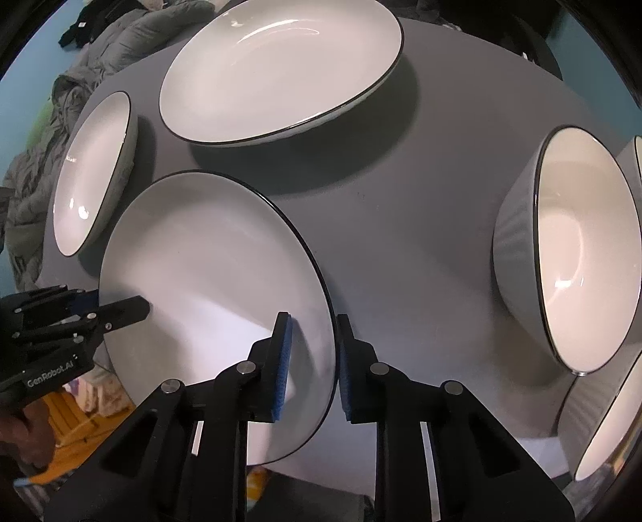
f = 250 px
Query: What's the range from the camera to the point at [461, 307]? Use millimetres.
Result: 109
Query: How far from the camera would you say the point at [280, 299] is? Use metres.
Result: 0.123
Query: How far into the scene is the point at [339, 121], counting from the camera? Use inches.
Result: 5.0
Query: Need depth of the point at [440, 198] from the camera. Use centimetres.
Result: 11.4
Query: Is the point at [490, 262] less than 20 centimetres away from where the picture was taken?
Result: Yes.
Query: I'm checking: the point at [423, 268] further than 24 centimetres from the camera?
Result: No.
